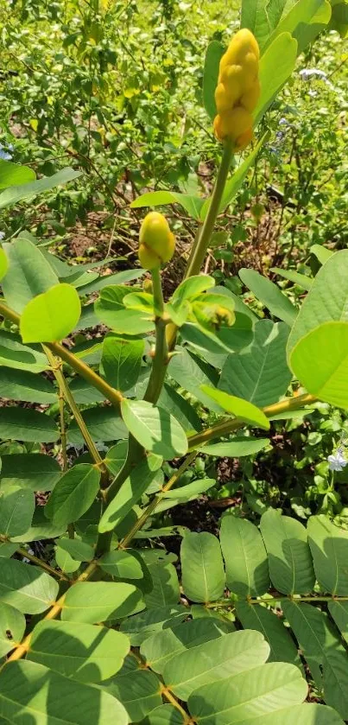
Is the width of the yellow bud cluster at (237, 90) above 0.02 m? Yes
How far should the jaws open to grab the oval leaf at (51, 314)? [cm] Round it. Roughly 4 cm
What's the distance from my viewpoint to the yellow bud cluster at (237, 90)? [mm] Roughly 688 mm
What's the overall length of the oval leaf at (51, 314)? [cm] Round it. Roughly 6 cm
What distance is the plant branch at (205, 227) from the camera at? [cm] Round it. Roughly 75 cm
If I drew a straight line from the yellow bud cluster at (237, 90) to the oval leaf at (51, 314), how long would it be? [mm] Roughly 226 mm
